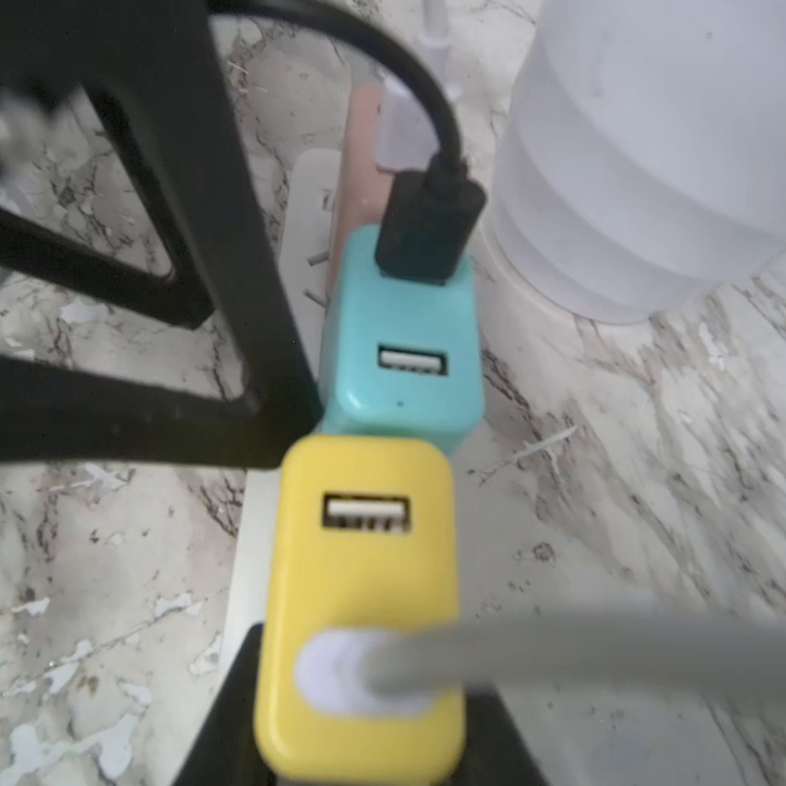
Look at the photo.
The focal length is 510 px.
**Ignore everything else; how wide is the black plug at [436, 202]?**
0.5 inches

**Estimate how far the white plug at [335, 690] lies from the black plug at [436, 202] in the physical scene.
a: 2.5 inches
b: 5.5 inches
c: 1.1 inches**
a

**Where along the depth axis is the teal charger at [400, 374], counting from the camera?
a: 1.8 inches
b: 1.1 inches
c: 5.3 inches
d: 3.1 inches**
d

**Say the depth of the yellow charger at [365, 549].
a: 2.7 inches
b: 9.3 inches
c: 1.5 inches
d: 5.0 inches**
a

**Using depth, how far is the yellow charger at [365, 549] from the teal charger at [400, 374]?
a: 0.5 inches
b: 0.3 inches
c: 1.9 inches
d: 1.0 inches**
d

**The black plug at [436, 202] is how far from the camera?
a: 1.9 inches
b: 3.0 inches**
b

